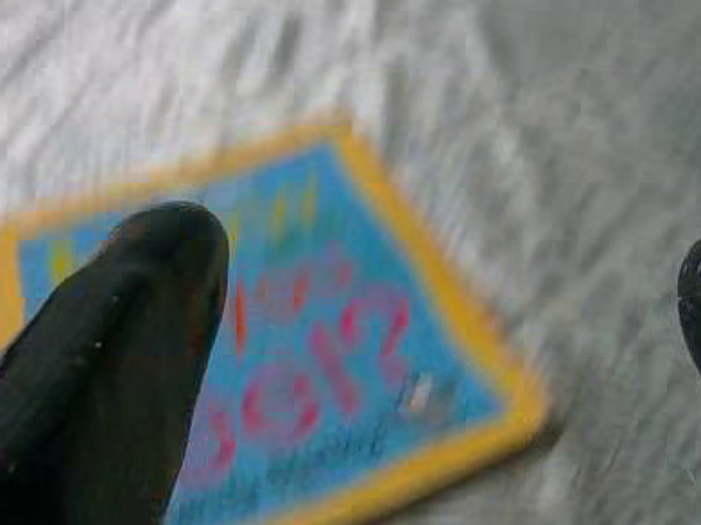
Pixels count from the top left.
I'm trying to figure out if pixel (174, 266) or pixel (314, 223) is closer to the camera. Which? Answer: Pixel (174, 266).
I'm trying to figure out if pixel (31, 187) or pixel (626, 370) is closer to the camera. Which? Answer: Pixel (626, 370).
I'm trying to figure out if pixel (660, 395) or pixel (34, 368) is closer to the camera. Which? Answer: Pixel (34, 368).
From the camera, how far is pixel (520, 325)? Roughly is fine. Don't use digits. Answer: Twenty-five centimetres.
